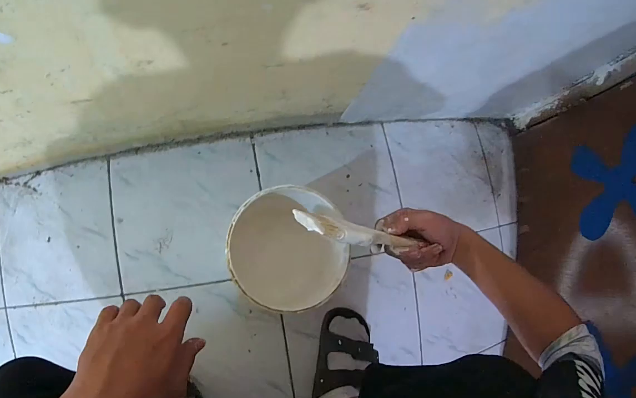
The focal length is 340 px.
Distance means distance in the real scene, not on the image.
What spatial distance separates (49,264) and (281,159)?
539mm

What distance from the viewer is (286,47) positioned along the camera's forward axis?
0.41m

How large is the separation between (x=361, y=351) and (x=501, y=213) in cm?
53.5

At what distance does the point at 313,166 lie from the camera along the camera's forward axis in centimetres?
70.3

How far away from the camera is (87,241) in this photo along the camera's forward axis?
0.56 metres

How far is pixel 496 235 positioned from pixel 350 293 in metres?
0.46

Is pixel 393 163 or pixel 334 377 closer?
pixel 334 377

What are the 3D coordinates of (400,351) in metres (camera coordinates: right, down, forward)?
(0.195, 0.329, 0.693)

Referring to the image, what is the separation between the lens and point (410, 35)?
433 millimetres

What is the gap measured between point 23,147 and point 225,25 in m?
0.44

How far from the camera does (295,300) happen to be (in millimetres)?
606

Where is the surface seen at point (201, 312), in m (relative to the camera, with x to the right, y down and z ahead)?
(-0.216, 0.214, 0.591)

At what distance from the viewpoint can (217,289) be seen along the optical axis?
0.61m

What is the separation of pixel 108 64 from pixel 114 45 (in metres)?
0.04

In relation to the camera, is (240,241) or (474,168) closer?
(240,241)

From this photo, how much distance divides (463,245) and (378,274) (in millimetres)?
302

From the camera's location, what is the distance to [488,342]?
735 mm

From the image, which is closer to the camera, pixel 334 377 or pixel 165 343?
pixel 165 343

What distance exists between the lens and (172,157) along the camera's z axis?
632 mm

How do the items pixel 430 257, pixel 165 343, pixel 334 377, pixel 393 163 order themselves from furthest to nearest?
pixel 393 163
pixel 334 377
pixel 430 257
pixel 165 343

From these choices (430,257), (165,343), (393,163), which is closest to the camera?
(165,343)

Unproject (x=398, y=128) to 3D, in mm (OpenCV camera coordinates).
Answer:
(197, -169, 795)

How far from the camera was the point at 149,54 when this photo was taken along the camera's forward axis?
347 millimetres
